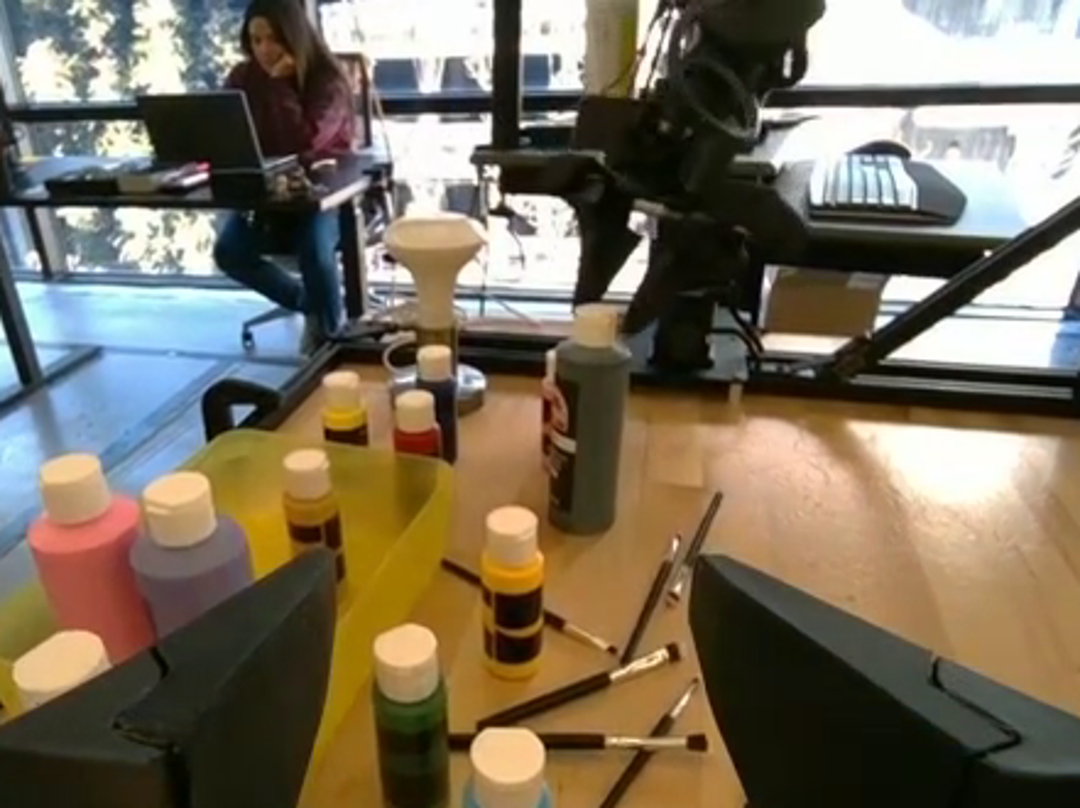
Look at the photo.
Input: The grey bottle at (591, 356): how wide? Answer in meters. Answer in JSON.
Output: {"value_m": 0.048}
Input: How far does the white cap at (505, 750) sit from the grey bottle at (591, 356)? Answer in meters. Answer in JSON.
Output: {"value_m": 0.297}
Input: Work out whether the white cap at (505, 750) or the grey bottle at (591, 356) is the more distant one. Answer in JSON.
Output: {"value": "grey bottle"}
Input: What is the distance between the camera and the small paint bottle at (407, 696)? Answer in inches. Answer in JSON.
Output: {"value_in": 13.2}
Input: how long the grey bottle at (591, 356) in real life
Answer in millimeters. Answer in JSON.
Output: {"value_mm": 166}
